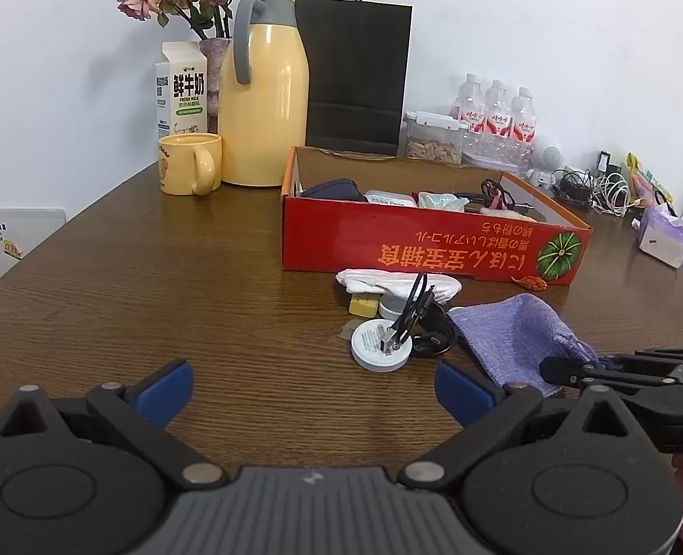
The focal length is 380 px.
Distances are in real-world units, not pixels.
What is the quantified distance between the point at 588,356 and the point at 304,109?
50.4 cm

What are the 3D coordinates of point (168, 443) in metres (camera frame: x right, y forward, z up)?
(-0.034, 0.065, -0.034)

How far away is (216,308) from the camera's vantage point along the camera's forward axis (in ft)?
0.931

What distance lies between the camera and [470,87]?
2.259ft

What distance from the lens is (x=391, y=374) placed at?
9.56 inches

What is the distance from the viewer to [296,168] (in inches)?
18.74

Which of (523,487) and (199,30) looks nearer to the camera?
(523,487)

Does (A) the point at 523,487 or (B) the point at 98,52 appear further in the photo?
(B) the point at 98,52

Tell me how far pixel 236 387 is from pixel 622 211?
935mm

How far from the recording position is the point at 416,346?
25.6cm

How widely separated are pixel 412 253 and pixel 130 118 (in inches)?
28.72

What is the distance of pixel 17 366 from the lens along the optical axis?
0.190m

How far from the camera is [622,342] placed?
0.295 m

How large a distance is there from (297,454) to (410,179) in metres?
0.441

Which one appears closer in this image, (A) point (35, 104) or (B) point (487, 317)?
(B) point (487, 317)

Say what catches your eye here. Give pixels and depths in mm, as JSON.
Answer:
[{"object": "red box", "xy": [419, 246], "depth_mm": 339}, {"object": "wooden tabletop", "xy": [139, 296], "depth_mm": 284}, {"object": "white puck", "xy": [380, 345], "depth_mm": 249}, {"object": "purple pouch", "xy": [515, 326], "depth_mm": 269}]

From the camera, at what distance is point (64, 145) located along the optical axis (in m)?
0.715

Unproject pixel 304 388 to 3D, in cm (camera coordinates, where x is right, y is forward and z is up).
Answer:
(-2.2, 22.5, -6.8)
